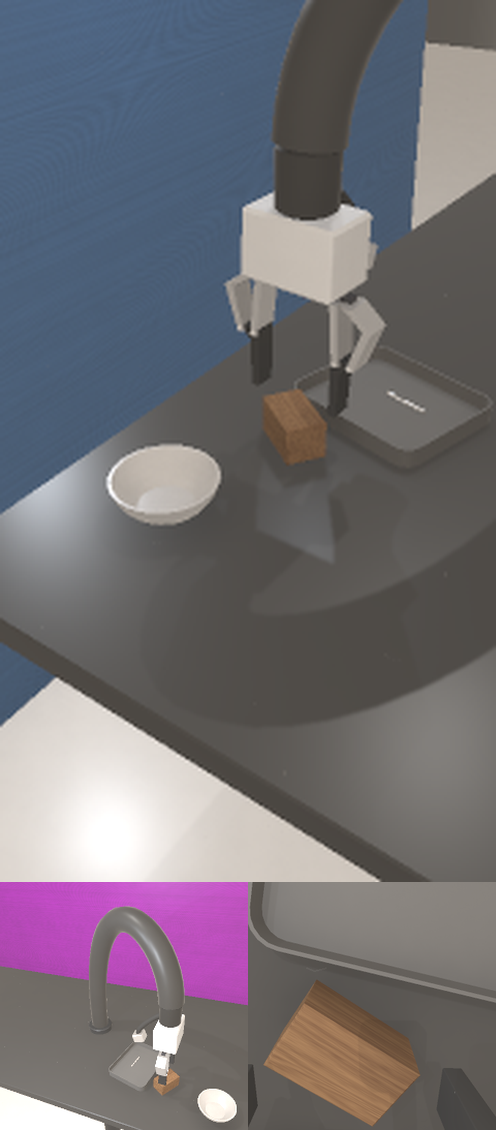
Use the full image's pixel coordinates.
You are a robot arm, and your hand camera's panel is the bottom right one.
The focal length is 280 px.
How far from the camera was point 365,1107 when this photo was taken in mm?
143

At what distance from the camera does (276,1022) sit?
0.549 feet

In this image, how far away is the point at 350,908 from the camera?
0.465 feet

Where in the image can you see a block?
(344, 1055)

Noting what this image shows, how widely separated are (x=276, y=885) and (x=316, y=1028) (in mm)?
74

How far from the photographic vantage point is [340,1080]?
0.14 meters

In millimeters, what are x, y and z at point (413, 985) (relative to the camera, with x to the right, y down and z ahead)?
(23, -12, 162)

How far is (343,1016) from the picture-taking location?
0.14 metres

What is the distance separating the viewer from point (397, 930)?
147 millimetres

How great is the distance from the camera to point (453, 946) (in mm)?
151

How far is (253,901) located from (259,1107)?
13.7cm

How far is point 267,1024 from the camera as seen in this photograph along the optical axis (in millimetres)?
168

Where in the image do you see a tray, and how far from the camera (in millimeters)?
(431, 901), 142 millimeters

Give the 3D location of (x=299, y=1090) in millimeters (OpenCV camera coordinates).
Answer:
(-48, 56, 186)
